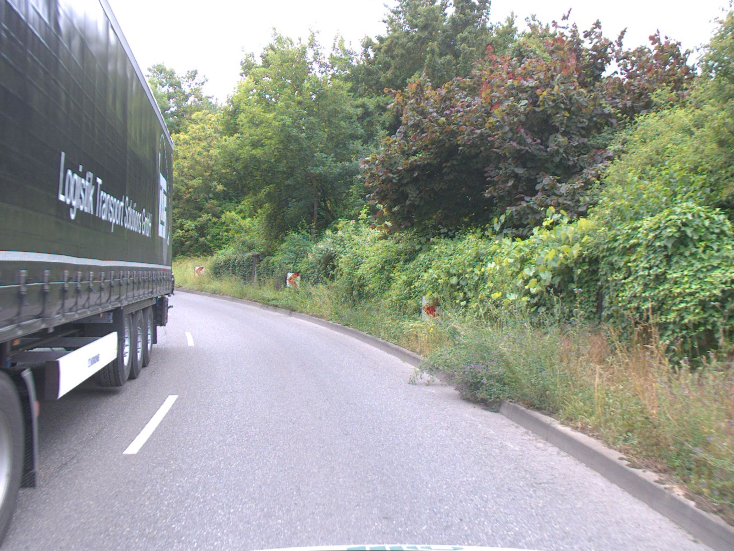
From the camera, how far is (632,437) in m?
6.14

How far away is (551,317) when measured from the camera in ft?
31.0

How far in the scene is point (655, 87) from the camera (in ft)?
45.9

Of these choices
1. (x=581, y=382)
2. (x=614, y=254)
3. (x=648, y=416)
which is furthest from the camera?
(x=614, y=254)

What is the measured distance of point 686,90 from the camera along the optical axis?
1230 cm

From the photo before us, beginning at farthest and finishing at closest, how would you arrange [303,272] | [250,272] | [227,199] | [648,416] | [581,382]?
[227,199]
[250,272]
[303,272]
[581,382]
[648,416]

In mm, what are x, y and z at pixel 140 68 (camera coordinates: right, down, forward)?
(-2745, -2381, 8938)

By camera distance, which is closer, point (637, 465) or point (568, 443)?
point (637, 465)

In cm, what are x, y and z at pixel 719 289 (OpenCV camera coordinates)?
(326, 12, 687)

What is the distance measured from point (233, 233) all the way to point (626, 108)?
1245 inches

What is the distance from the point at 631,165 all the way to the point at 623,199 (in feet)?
2.13

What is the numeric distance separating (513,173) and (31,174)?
10.1m

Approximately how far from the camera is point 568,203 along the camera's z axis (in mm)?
11644

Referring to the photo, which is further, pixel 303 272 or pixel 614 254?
pixel 303 272

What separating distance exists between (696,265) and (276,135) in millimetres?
22031

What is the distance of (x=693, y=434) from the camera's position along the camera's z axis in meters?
5.08

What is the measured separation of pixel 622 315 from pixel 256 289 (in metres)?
23.3

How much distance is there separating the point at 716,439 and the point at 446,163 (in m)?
12.5

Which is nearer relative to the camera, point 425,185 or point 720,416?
point 720,416

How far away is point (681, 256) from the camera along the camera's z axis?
7298 mm

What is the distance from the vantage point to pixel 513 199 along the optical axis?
13575mm

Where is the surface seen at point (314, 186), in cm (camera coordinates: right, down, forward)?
(-216, -350, 3061)

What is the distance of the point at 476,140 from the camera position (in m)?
13.8
